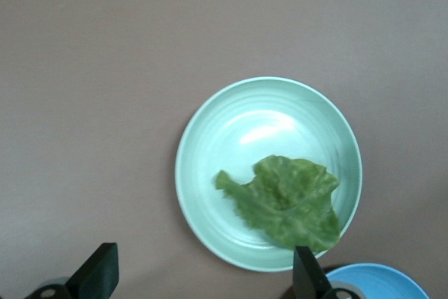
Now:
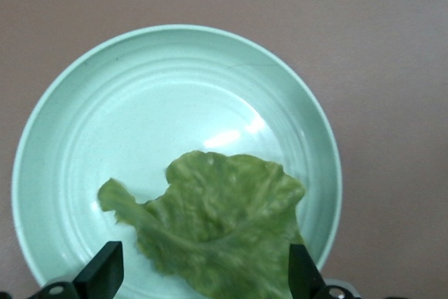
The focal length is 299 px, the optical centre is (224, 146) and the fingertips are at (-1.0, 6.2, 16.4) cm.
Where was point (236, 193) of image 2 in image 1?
[297, 182]
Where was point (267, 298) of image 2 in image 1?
[314, 244]
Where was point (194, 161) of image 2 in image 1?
[272, 162]
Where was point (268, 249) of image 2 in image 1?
[313, 217]
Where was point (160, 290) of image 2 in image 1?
[248, 237]
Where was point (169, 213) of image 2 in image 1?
[258, 192]
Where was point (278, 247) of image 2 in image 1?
[319, 217]
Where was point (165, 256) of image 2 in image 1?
[257, 217]
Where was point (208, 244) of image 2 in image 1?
[283, 211]
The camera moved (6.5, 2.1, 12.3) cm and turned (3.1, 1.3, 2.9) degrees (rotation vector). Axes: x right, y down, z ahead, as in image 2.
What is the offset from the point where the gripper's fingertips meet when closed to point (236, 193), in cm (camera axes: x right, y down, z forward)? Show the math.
Match in image 1: (297, 182)
Lens distortion: small
Without the rotation = (297, 182) rotated by (-3.1, -1.3, -2.9) degrees = (293, 195)
Disparity in x = 293 - 236 = 57 px
Pixels from centre = 293 - 224 = 69 px
Depth = (focal length * move right - pixels from centre * move ahead) / disparity = (299 * 6.5 - 69 * 12.3) / 57 = (1943.5 - 848.7) / 57 = 1094.8 / 57 = 19.2 cm
Right of the camera = (x - centre x) * depth / focal length = (236 - 224) * 19.2 / 299 = 0.8 cm
Down from the camera = (y - centre y) * depth / focal length = (193 - 146) * 19.2 / 299 = 3.0 cm
From the fingertips = (right, down, depth) - fingertips = (0.8, 3.0, 19.2) - (-1.0, 6.2, 16.4) = (1.8, -3.2, 2.8) cm
Between the fingers? no
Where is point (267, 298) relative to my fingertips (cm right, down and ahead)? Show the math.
Match in image 1: (314, 244)
Lens distortion: small
Without the rotation = (314, 244) rotated by (-3.1, -1.3, -2.9) degrees = (314, 257)
Disparity in x = 314 - 267 = 47 px
Pixels from centre = 314 - 224 = 90 px
Depth = (focal length * move right - pixels from centre * move ahead) / disparity = (299 * 6.5 - 90 * 12.3) / 47 = (1943.5 - 1107) / 47 = 836.5 / 47 = 17.8 cm
Right of the camera = (x - centre x) * depth / focal length = (267 - 224) * 17.8 / 299 = 2.6 cm
Down from the camera = (y - centre y) * depth / focal length = (298 - 146) * 17.8 / 299 = 9.0 cm
From the fingertips = (right, down, depth) - fingertips = (2.6, 9.0, 17.8) - (-1.0, 6.2, 16.4) = (3.6, 2.8, 1.4) cm
Between the fingers? no
